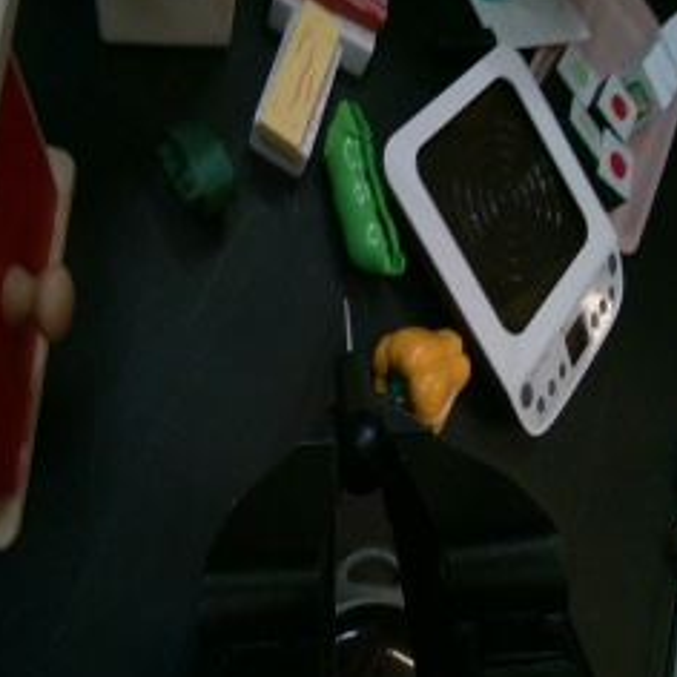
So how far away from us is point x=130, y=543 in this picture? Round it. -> 8 inches
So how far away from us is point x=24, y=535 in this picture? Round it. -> 8 inches
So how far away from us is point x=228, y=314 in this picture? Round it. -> 9 inches
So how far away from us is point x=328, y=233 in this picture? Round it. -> 10 inches
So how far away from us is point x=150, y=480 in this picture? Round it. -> 8 inches
